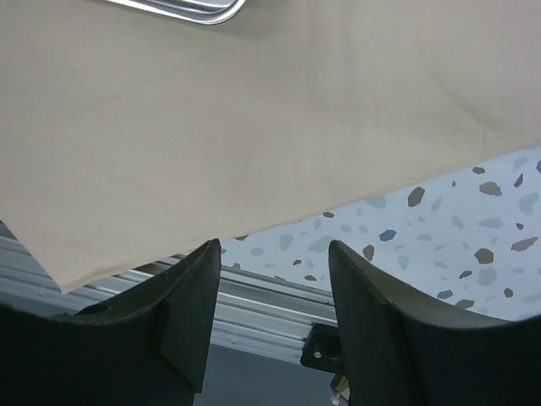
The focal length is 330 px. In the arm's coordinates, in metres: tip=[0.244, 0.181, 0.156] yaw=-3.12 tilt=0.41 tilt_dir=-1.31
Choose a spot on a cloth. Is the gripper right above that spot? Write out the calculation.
Cloth: pixel (158, 135)
Spot straight below the gripper: (293, 150)
Offset right in the image ~ -0.115 m
Offset up in the image ~ 0.010 m
Image right, in the arm's axes = (cos(yaw), sin(yaw)) = (cos(-3.12), sin(-3.12)) = (-1.000, -0.022)
Image up, in the arm's axes = (-sin(yaw), cos(yaw)) = (0.022, -1.000)
Move = offset right * image right + offset up * image up = -0.115 * (-1.000, -0.022) + 0.010 * (0.022, -1.000) = (0.115, -0.007) m
New position = tip + move = (0.244, 0.181) + (0.115, -0.007) = (0.359, 0.174) m
Distance to move = sqrt(0.115**2 + (-0.007)**2) = 0.115 m
Lined up (within 0.02 m)? 0.115 >= 0.02, so no
